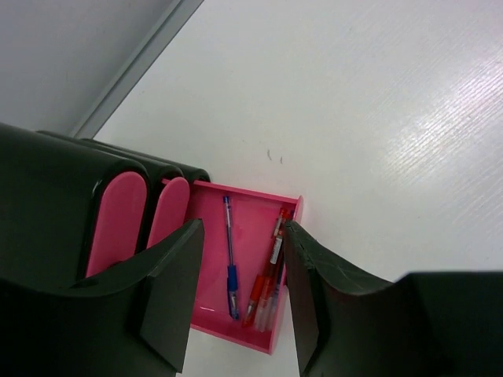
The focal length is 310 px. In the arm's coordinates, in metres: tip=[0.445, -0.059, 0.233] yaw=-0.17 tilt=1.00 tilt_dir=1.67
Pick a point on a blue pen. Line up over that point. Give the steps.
Blue pen: pixel (229, 251)
Where the gripper would land: (321, 218)
Gap right in the image ~ -0.108 m
Gap up in the image ~ -0.040 m
Image right, in the arm's axes = (cos(yaw), sin(yaw)) = (cos(-0.17), sin(-0.17)) = (0.986, -0.169)
Image up, in the arm's axes = (-sin(yaw), cos(yaw)) = (0.169, 0.986)
Move = gap right * image right + gap up * image up = -0.108 * (0.986, -0.169) + (-0.040) * (0.169, 0.986) = (-0.113, -0.021) m
Target = tip + move = (0.445, -0.059) + (-0.113, -0.021) = (0.332, -0.080) m
Distance to move = sqrt((-0.113)**2 + (-0.021)**2) = 0.115 m
Lined up before moving (within 0.02 m)? 0.115 >= 0.02, so no
